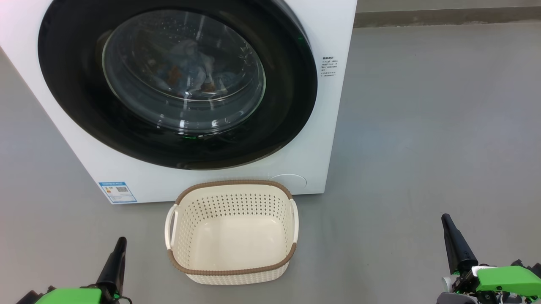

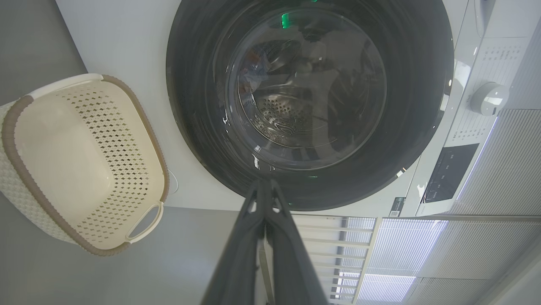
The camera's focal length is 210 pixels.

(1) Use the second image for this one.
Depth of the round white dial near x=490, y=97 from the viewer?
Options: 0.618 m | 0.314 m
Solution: 0.314 m
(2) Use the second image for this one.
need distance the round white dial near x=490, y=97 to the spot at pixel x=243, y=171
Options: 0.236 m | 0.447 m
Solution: 0.447 m
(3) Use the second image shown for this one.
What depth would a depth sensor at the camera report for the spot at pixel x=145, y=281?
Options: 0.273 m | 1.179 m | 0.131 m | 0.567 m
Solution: 0.567 m
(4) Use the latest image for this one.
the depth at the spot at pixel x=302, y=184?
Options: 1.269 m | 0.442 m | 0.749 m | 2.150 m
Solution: 0.442 m
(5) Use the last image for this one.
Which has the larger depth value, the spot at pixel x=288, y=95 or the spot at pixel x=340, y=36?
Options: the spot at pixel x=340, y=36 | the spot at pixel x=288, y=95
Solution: the spot at pixel x=288, y=95
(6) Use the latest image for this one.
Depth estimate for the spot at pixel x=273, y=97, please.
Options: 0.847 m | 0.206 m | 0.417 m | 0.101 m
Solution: 0.417 m
